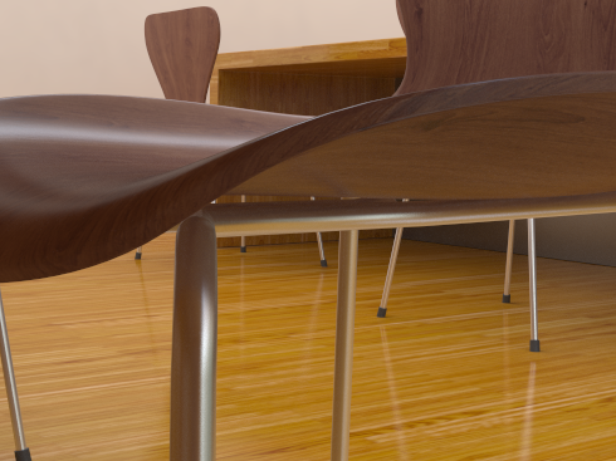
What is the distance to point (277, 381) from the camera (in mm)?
1677

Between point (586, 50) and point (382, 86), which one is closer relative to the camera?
point (586, 50)

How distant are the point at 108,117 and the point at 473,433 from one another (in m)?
0.90

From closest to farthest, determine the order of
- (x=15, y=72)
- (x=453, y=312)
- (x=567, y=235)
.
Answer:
(x=453, y=312), (x=567, y=235), (x=15, y=72)

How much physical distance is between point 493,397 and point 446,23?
1.06 metres

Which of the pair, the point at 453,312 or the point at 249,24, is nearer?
the point at 453,312

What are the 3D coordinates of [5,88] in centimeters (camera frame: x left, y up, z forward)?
(100, 47, 364)

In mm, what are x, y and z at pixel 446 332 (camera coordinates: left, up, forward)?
(-261, -191, 2108)

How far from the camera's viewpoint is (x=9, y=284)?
8.65 feet

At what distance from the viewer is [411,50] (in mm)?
641

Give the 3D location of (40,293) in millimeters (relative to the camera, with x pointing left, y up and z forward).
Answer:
(604, -142, 2508)

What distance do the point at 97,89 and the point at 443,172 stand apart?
3.61 m

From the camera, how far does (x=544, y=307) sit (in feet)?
7.96

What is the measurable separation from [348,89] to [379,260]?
2.53 ft

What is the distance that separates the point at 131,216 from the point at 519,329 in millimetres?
1914

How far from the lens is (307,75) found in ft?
12.0

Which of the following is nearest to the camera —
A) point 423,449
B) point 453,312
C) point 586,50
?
point 586,50

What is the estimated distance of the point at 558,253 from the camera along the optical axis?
3325mm

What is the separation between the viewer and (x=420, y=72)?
63 cm

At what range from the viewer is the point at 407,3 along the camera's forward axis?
646 millimetres

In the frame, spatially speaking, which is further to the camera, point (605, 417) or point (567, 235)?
point (567, 235)

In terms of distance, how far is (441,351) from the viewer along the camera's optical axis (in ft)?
6.33

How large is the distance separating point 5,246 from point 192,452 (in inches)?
3.8
